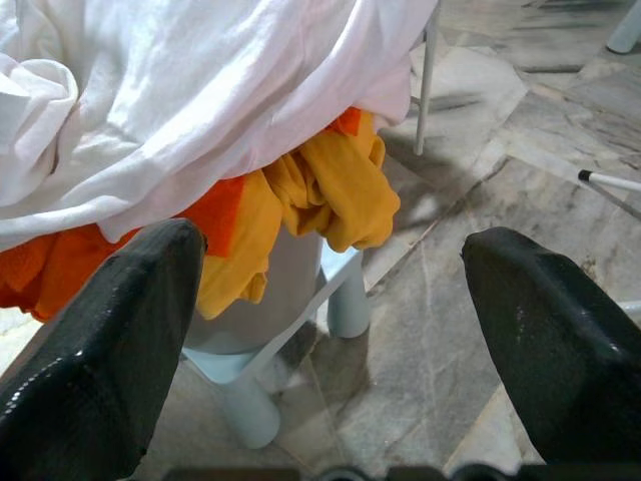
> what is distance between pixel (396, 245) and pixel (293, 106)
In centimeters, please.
79.7 centimeters
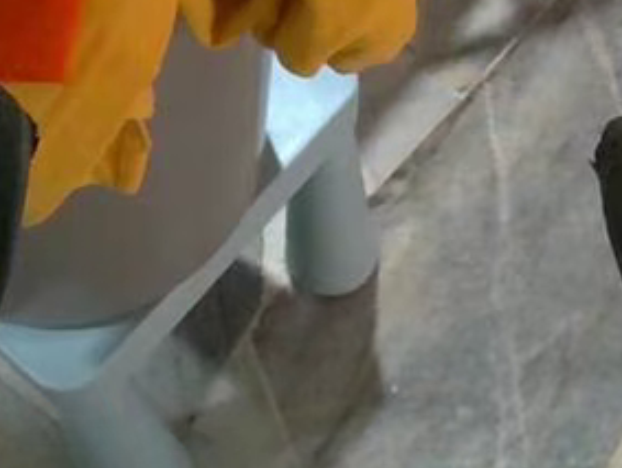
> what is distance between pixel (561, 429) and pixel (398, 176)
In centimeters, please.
27.9 centimeters
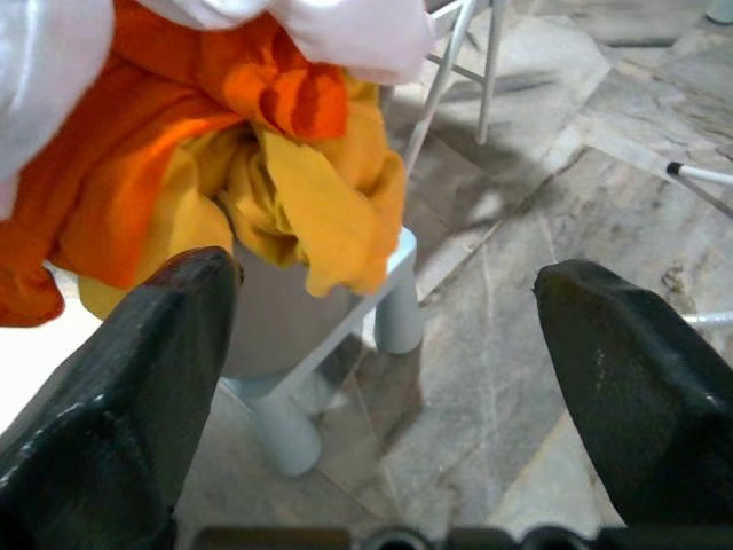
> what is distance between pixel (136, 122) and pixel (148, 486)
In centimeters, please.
18.9 centimeters
